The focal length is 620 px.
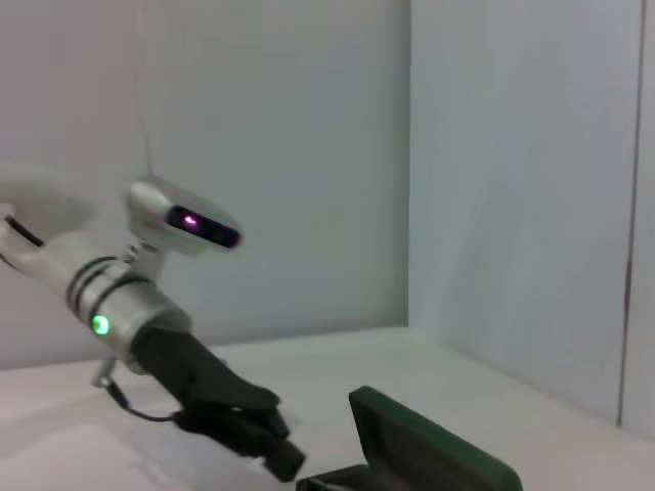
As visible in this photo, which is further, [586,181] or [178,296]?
[178,296]

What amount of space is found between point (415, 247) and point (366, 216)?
7.9 cm

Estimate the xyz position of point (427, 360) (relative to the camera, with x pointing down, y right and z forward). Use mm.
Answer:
(135, 110, 735)

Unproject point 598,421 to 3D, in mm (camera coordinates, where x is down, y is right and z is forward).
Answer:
(159, 239, 568)

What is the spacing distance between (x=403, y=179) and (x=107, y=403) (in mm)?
482

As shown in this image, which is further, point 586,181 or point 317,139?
point 317,139

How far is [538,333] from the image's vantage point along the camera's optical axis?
0.639 meters

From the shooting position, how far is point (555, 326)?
616mm

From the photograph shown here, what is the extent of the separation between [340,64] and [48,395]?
51.0cm

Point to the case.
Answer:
(430, 450)

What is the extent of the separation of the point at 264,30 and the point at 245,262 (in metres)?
0.286

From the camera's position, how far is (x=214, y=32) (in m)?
0.722

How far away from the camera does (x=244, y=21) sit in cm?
73.4

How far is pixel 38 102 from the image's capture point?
666mm

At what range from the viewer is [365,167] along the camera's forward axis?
84.4 centimetres

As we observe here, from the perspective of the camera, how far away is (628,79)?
51.2 cm

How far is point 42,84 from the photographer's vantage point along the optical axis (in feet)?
2.177
